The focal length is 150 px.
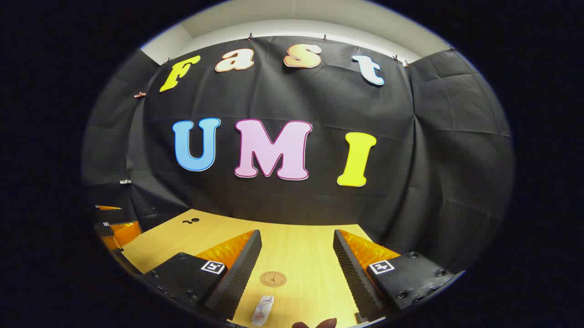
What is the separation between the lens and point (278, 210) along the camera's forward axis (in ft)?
2.549

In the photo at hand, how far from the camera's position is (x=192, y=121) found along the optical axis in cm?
63.1

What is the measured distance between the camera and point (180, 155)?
2.111 ft

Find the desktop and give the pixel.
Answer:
(297,246)

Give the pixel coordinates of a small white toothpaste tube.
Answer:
[263,310]

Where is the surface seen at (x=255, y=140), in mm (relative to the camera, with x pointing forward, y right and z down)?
(677, -180, -150)

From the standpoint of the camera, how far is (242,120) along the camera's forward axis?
2.142 feet

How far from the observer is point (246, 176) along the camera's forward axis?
723 millimetres

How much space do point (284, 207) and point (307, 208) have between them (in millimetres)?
125

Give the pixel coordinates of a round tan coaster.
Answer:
[273, 279]

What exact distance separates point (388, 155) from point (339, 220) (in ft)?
1.676

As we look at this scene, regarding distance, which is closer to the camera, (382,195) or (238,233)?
(238,233)

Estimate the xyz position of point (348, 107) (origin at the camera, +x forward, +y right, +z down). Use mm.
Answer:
(629, 274, -341)

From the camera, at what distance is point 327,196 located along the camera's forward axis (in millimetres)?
752

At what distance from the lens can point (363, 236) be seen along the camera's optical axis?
61.1 centimetres

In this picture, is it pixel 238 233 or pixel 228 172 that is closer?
pixel 238 233

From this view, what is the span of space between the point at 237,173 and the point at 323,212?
529mm

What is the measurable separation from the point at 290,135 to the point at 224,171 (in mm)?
408

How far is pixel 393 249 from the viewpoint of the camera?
601mm
